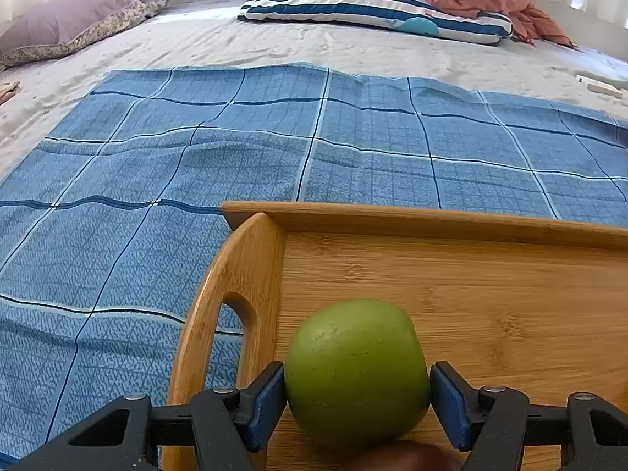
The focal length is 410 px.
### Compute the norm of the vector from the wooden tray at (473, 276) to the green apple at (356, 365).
5.6 inches

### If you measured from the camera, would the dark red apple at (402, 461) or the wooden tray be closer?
The dark red apple

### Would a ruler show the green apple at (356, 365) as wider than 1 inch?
Yes

